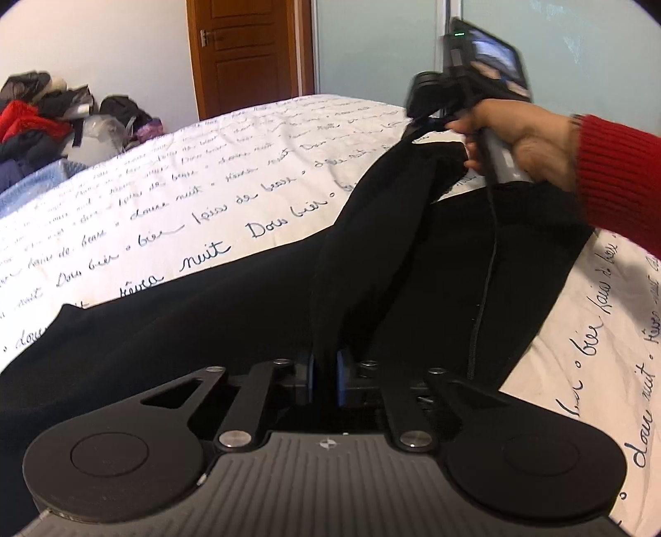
The range from the camera to pixel x=253, y=33 is 175.3 cm.
distance from pixel x=122, y=195 to pixel x=255, y=323 is roughly 32.5 cm
Of pixel x=122, y=195 and pixel x=105, y=169, the more distant from the viewpoint is pixel x=105, y=169.
Pixel x=255, y=323 lies at roughly 16.4 cm from the camera.
From the viewpoint of this photo, pixel x=471, y=352 is 14.6 cm away.
Along the camera's viewing axis, pixel x=422, y=341 is 15.4 cm out.
Pixel x=547, y=376 appears at a camera distance of 13.7 cm.
